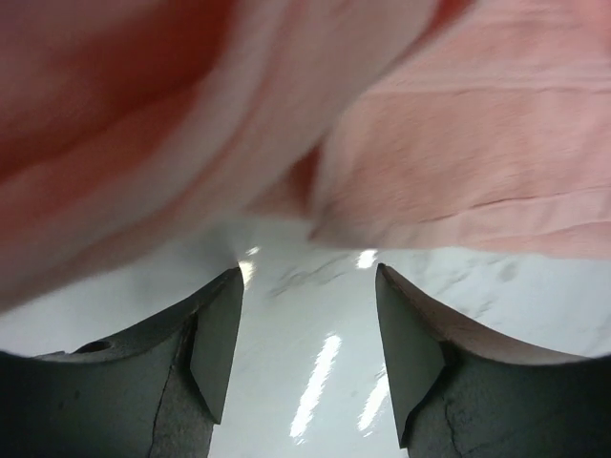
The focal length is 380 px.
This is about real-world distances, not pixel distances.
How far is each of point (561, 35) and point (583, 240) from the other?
0.355 ft

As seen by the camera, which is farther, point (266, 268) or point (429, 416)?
point (266, 268)

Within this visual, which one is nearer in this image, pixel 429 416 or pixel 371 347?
pixel 429 416

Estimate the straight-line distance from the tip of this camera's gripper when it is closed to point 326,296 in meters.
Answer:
0.027

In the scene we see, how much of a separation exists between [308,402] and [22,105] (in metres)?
0.178

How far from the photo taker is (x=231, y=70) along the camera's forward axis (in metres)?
0.108

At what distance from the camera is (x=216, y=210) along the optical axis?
0.135m

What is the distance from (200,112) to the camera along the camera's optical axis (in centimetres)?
11.1

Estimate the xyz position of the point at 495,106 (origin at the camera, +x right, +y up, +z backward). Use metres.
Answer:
(0.069, 0.047, -0.139)

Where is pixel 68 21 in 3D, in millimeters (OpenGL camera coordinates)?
(-64, 55, -98)

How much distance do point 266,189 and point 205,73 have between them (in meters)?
0.044

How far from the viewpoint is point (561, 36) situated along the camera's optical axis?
0.443ft

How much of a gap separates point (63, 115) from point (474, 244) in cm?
16.0

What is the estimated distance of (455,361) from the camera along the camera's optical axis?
0.222 ft

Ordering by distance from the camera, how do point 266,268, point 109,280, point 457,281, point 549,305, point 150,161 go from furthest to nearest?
point 549,305, point 457,281, point 266,268, point 109,280, point 150,161

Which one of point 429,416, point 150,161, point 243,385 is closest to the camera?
point 429,416

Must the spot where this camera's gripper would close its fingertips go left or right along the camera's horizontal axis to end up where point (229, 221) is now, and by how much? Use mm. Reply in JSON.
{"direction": "left", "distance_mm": 29}

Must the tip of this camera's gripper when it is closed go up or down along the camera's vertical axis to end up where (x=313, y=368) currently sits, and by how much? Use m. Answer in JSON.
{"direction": "down", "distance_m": 0.052}

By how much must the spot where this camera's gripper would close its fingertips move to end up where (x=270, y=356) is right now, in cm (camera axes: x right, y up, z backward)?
(-1.7, -4.1, -2.6)

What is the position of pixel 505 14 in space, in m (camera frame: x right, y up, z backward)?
(0.066, 0.073, -0.125)

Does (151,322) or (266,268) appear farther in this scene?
(266,268)

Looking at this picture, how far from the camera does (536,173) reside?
15.9 centimetres

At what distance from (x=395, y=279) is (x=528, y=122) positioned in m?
0.085

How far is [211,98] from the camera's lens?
0.110 m

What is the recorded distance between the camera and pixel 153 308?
0.475 feet

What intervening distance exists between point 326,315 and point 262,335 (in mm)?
31

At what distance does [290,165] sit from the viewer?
0.430 feet
